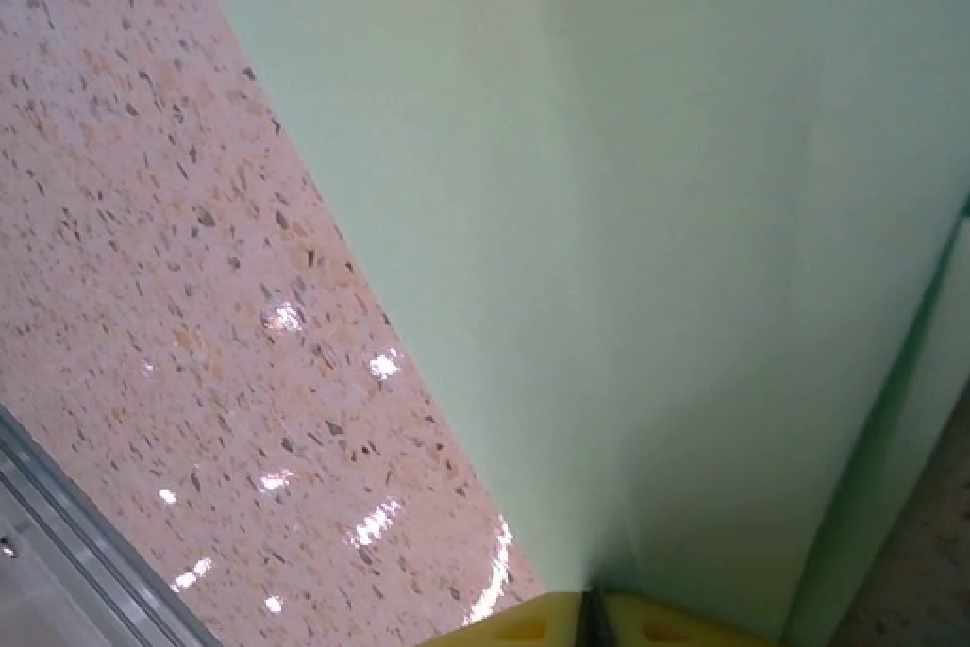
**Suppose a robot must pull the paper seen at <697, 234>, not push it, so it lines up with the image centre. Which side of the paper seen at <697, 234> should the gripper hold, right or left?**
left

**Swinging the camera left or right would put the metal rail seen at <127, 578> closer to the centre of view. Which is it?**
left

